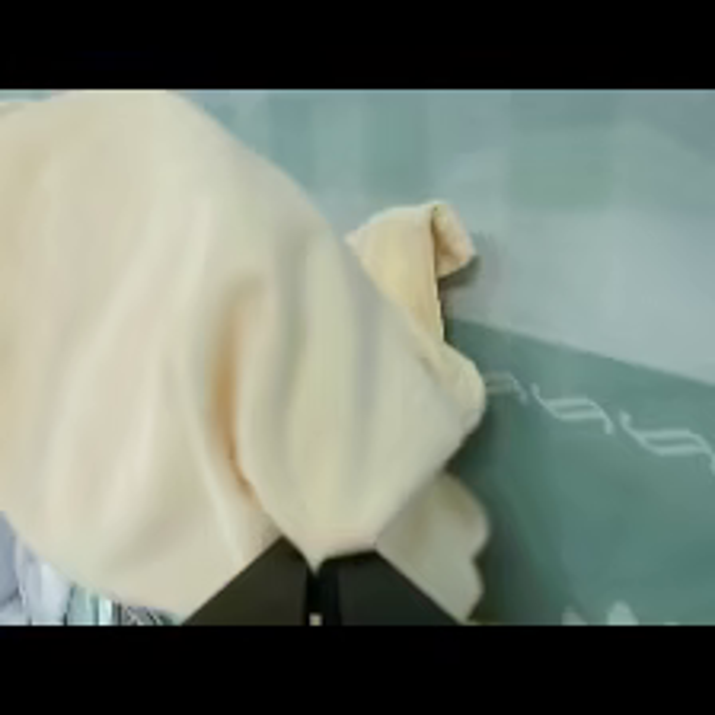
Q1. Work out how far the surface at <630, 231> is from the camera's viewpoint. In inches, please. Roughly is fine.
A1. 8

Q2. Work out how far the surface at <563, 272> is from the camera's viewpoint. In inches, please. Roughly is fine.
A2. 9

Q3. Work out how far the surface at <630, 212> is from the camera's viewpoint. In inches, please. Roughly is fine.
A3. 8

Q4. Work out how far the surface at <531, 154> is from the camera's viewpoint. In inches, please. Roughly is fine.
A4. 9

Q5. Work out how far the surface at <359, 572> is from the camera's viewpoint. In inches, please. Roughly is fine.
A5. 6

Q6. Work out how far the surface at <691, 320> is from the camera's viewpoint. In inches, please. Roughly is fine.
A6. 7

